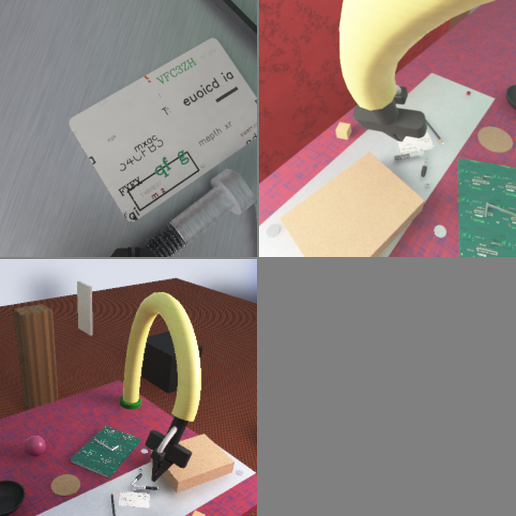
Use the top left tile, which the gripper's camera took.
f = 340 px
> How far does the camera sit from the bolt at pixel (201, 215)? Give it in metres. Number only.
0.138
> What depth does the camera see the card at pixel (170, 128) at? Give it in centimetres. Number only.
15.7
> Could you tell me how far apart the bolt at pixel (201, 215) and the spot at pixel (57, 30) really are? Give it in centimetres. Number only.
10.7
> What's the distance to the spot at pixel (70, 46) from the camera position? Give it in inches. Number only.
6.3
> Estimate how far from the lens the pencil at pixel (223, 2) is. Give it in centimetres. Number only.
16.6
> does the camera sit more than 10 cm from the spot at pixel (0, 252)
Yes
